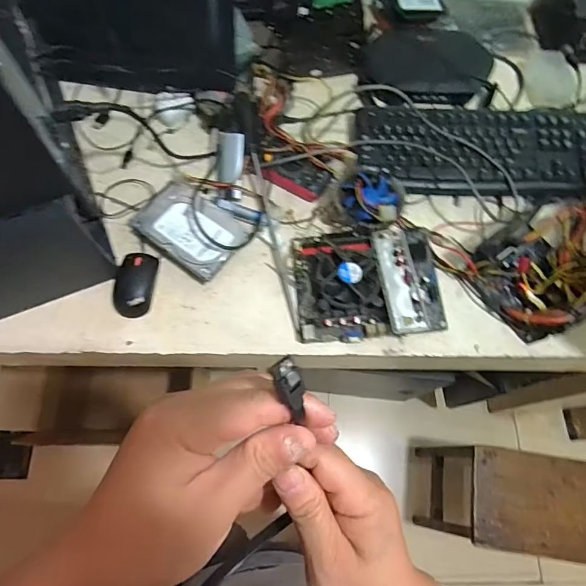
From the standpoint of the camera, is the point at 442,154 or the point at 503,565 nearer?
the point at 442,154

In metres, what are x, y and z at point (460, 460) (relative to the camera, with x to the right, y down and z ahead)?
(0.442, 0.442, 1.140)

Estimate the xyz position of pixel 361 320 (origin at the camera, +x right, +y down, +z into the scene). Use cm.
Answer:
(9.8, 4.0, 62.2)

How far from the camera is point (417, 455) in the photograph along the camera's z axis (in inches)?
51.37

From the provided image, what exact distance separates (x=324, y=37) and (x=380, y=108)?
14.3cm

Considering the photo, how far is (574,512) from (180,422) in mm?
1042

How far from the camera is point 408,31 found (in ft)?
2.502

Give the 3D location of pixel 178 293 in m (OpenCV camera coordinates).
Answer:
(-0.169, 0.001, 0.639)

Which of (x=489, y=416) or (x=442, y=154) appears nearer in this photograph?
(x=442, y=154)

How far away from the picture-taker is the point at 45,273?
596 millimetres

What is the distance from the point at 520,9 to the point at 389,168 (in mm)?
412

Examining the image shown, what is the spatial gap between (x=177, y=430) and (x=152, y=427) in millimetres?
12

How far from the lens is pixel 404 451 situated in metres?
1.319

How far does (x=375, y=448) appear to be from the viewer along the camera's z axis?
138.0cm

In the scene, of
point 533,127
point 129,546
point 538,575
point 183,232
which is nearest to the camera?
point 129,546

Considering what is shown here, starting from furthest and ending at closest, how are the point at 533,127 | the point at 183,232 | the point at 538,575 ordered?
the point at 538,575
the point at 533,127
the point at 183,232

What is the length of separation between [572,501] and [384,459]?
543mm

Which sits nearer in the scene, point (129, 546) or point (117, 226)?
point (129, 546)

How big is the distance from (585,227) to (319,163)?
408 mm

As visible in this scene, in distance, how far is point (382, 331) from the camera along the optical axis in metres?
0.611

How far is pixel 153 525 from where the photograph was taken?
0.598 ft

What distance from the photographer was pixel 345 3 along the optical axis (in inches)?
24.76

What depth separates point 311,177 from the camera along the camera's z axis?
68.1 centimetres
